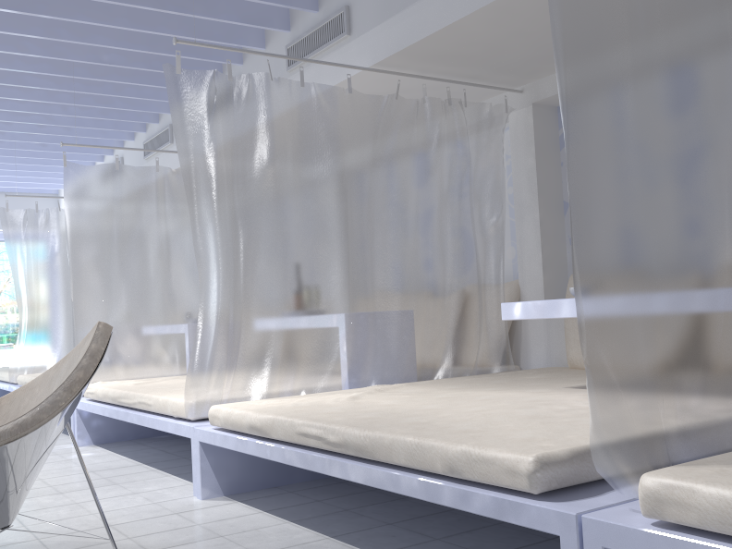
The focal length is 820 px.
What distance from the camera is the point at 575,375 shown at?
148 inches

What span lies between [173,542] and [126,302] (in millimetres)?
3039

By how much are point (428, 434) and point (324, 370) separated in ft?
5.63

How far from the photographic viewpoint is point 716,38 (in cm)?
202

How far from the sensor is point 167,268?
19.0ft

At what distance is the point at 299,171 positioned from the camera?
3.90m

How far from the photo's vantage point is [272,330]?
3.73 metres

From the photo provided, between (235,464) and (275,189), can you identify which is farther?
(275,189)

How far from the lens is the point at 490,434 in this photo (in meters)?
2.13

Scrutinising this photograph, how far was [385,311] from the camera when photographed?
4.12 meters

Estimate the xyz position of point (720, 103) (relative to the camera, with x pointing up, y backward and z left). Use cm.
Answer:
(43, -200, -88)

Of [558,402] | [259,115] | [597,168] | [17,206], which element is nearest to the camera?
[597,168]

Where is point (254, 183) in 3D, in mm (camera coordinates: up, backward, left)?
(413, -3751, 504)

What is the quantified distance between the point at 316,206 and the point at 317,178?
0.13 metres

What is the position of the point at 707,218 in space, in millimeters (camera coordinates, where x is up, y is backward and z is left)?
(133, -1920, -814)

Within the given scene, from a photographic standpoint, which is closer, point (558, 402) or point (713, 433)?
point (713, 433)

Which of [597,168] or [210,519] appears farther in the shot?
[210,519]

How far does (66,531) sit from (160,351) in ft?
8.90

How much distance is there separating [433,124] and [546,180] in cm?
80

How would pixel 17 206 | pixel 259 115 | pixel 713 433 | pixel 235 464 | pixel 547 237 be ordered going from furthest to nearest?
pixel 17 206 > pixel 547 237 > pixel 259 115 > pixel 235 464 > pixel 713 433

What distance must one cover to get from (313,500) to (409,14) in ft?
7.41

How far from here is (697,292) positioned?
186 cm

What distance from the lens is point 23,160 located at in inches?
331
